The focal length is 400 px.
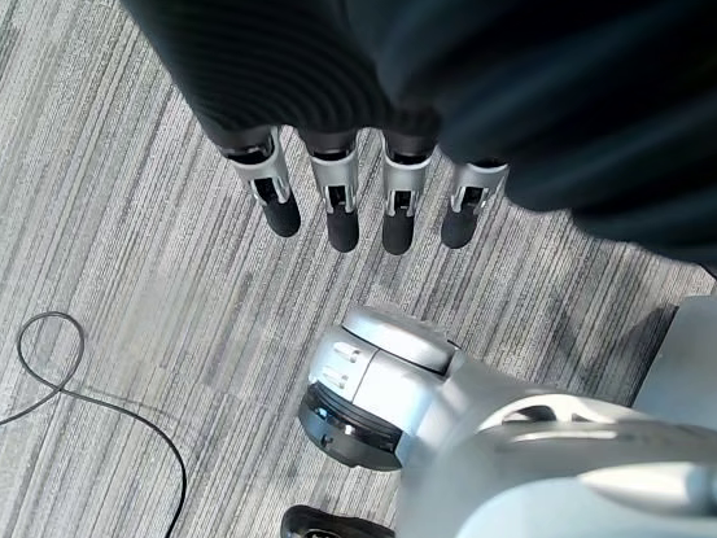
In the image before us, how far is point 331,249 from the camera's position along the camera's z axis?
557 millimetres

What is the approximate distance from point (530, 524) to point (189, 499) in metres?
0.585

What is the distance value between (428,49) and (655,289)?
618mm

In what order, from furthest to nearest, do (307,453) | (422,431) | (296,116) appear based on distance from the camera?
1. (307,453)
2. (422,431)
3. (296,116)

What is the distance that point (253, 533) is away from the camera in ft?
1.759

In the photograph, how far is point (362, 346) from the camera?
0.785 ft

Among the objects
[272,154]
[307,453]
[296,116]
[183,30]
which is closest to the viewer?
[183,30]

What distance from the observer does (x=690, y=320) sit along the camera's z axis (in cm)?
49.3

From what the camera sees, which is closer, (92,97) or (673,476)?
(673,476)

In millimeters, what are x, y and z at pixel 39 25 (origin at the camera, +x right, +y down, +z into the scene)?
(-421, -321, 583)

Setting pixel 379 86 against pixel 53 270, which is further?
pixel 53 270

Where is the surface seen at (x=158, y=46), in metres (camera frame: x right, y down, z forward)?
(-0.033, -0.036, 0.072)

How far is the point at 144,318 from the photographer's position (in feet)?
1.837

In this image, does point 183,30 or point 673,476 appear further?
point 673,476

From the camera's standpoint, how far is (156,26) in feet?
0.217

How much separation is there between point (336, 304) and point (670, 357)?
17.30 inches

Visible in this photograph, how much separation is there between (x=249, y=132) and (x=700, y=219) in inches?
3.83

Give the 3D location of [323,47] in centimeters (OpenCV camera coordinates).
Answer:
(-0.5, -3.5, 6.8)

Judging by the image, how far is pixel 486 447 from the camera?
0.127 metres

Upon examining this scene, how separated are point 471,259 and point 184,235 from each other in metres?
0.387

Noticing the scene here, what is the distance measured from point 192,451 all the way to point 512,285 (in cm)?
49.2

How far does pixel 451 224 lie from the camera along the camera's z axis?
19.9cm

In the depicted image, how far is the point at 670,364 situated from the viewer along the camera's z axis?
19.27 inches
